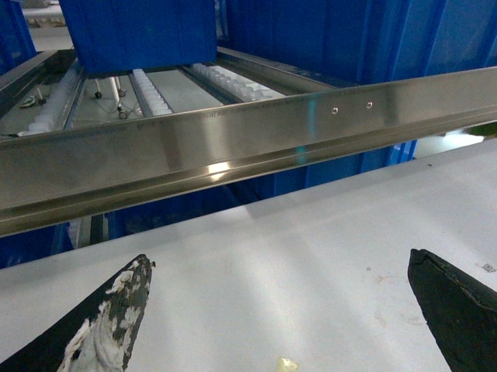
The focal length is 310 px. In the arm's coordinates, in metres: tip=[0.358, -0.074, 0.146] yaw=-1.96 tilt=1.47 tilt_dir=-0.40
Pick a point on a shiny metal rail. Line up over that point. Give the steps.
Shiny metal rail: at (66, 174)
Going straight down, the gripper lands: below the picture
Error right in the picture: about -0.189 m
Error up in the picture: about 0.195 m
Picture right, in the arm's axes = (cos(yaw), sin(yaw)) = (cos(-1.96), sin(-1.96)) = (-0.379, -0.925)
Picture up, in the arm's axes = (-sin(yaw), cos(yaw)) = (0.925, -0.379)
Move = error right * picture right + error up * picture up = -0.189 * (-0.379, -0.925) + 0.195 * (0.925, -0.379) = (0.252, 0.101) m
Target = tip + move = (0.358, -0.074) + (0.252, 0.101) = (0.610, 0.027) m
Distance to move = sqrt(0.252^2 + 0.101^2) = 0.271 m
Lined up before moving (within 0.02 m)? 0.271 >= 0.02, so no
